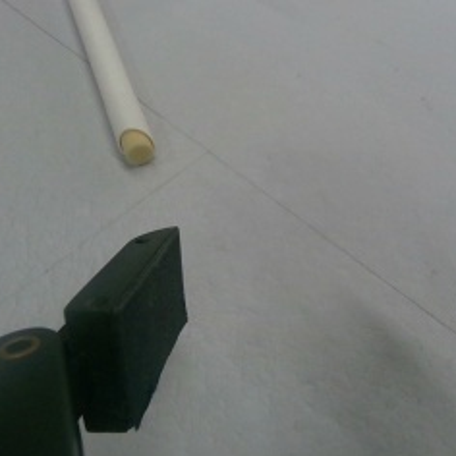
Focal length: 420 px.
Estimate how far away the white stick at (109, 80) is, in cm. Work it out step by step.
Real size ≈ 1.2 cm
Endpoints: (98, 85), (127, 75)
Size in the image = √((127 − 98)² + (85 − 75)²) = 31 px
Depth = focal length × real size ÷ size in the image = 420 × 1.2 ÷ 31 = 16.3 cm
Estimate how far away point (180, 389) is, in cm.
11.4
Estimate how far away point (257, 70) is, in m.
0.19
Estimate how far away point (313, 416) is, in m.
0.11
